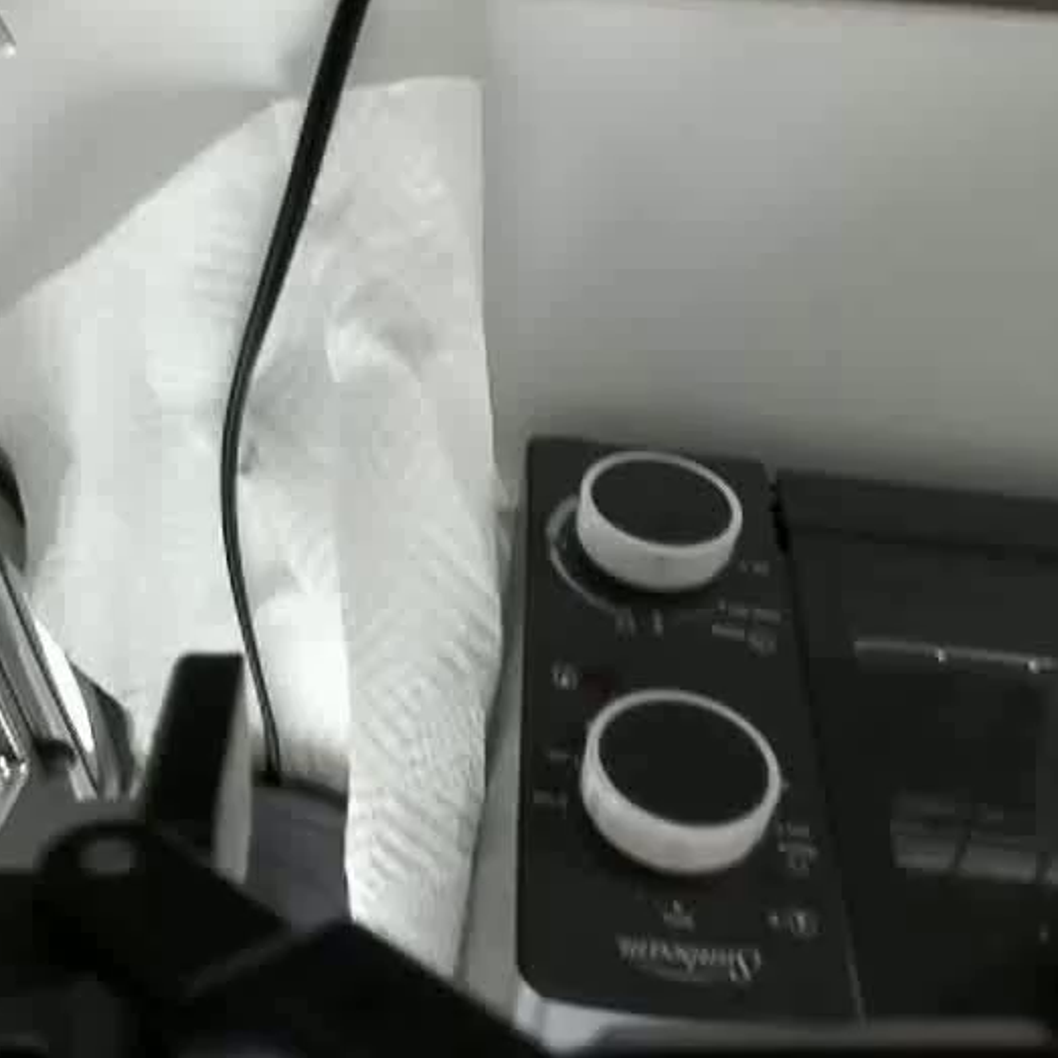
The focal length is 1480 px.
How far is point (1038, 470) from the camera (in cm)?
45.4
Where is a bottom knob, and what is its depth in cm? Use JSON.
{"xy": [658, 522], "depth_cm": 38.2}
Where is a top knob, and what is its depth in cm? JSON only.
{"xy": [680, 783], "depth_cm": 31.6}
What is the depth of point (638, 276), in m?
0.432
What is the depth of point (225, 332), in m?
0.442
